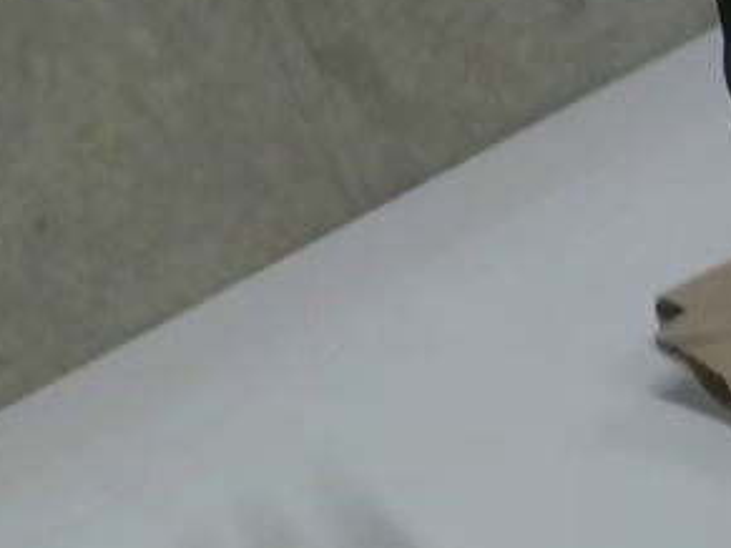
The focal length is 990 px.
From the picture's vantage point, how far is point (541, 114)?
0.753 metres

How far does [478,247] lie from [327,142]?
152 millimetres

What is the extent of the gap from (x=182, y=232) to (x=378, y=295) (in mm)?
161

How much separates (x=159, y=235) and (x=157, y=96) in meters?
0.095

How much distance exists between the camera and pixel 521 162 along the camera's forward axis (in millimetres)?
704

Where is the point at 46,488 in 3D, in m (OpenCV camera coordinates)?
(-0.176, 0.119, 0.534)

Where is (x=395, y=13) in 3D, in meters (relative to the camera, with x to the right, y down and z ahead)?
(0.021, -0.185, 0.704)

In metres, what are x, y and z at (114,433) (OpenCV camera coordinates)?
(-0.145, 0.092, 0.562)

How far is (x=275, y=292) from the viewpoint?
2.154 feet

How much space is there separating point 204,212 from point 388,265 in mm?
141

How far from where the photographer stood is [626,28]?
76.4 cm

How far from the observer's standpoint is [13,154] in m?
0.640

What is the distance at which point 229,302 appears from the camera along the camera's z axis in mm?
672

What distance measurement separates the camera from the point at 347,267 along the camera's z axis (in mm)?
653

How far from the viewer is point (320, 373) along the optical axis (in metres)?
0.548

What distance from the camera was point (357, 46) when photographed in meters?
0.700

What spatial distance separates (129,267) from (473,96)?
280mm
